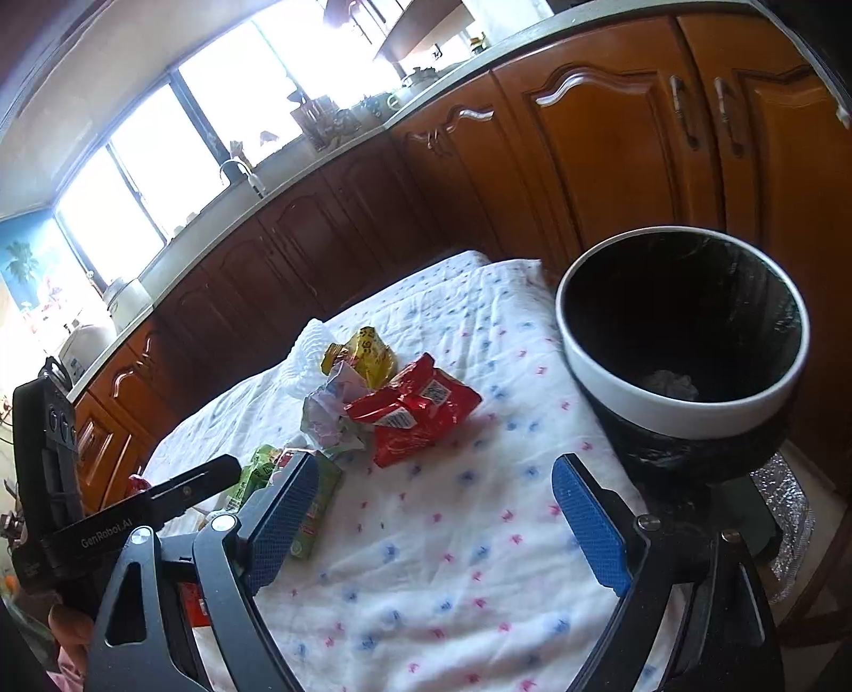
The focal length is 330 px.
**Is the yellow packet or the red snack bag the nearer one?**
the red snack bag

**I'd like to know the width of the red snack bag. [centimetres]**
7.0 cm

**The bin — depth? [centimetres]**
12.5 cm

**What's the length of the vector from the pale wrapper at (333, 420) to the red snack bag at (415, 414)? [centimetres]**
6.4 cm

